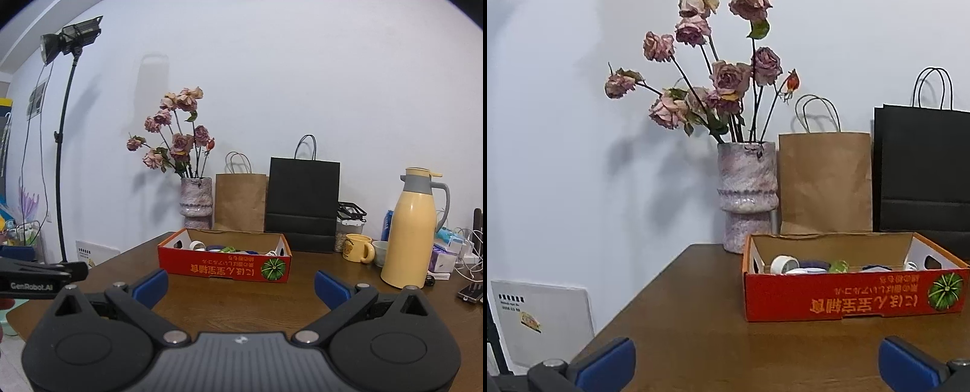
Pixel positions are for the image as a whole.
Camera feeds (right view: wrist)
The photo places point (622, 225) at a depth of 1006 mm.
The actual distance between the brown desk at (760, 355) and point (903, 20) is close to 821 mm.
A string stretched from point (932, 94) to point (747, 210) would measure 528 mm.
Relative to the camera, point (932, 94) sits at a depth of 803 mm.
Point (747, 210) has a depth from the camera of 796 mm.
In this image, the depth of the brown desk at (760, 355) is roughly 411 mm.
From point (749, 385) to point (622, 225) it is 732 mm.
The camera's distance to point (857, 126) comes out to 851 mm.
